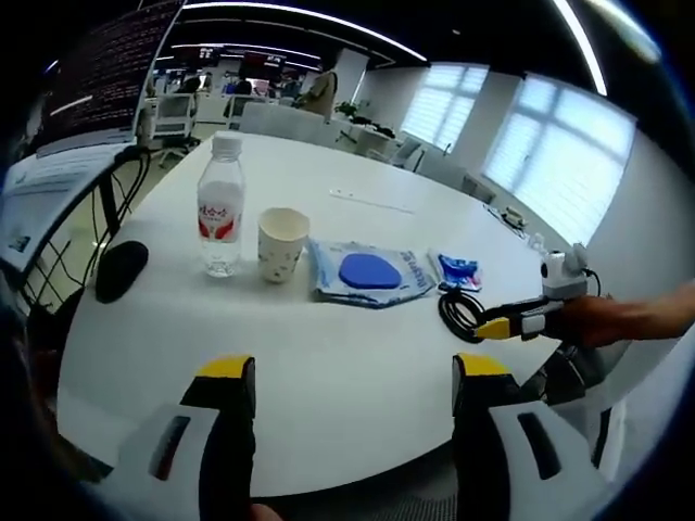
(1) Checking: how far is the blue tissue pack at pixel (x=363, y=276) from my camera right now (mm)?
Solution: 346 mm.
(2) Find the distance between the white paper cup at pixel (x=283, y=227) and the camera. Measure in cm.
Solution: The camera is 26.3 cm from the white paper cup at pixel (x=283, y=227).
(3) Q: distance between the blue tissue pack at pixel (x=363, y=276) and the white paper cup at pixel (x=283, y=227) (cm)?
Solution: Estimated: 14.3 cm.
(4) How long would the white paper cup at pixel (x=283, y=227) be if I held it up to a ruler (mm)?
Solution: I make the white paper cup at pixel (x=283, y=227) about 94 mm.
